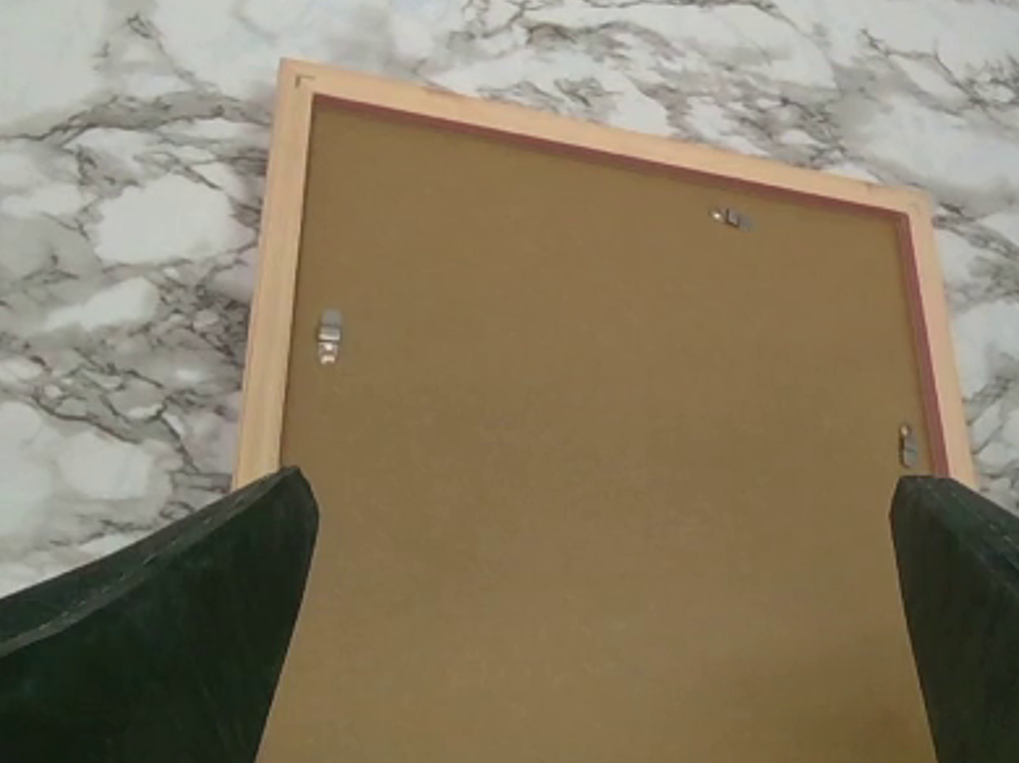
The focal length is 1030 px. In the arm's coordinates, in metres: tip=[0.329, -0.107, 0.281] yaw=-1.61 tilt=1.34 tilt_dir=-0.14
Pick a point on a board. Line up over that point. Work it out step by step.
Board: pixel (591, 312)
Going straight down, the gripper lands at: (353, 717)
Error right in the picture ≈ 0.081 m
Error up in the picture ≈ 0.177 m
Picture right, in the arm's axes = (cos(yaw), sin(yaw)) = (cos(-1.61), sin(-1.61)) = (-0.039, -0.999)
Picture up, in the arm's axes = (-sin(yaw), cos(yaw)) = (0.999, -0.039)
Move = error right × picture right + error up × picture up = 0.081 × (-0.039, -0.999) + 0.177 × (0.999, -0.039) = (0.174, -0.088) m
Target = tip + move = (0.329, -0.107) + (0.174, -0.088) = (0.503, -0.195) m
Distance to move = √(0.174² + (-0.088)²) = 0.195 m
Lined up already (within 0.02 m)? 0.195 ≥ 0.02, so no
